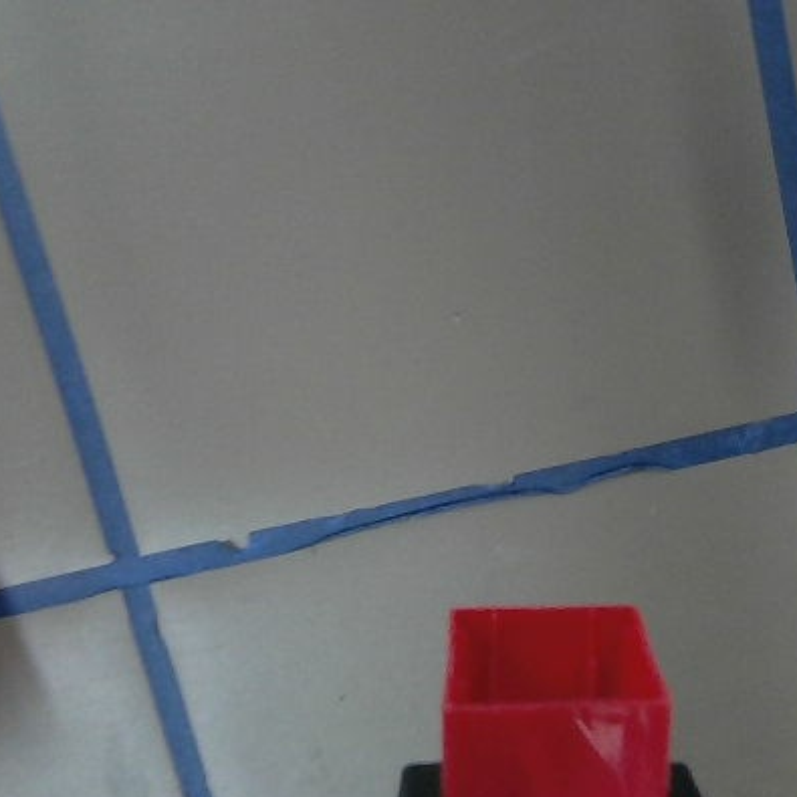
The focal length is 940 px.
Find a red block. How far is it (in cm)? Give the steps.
Pixel: (555, 775)
Edge pixels: (442, 787), (666, 787)
Size in the image = 666 - 442 = 224 px
Actual size ~ 3.2 cm
Depth = focal length * actual size / size in the image = 940 * 3.2 / 224 = 13.4 cm
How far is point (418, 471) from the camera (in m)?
0.298
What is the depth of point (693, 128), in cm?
27.9
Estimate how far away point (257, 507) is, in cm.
30.0
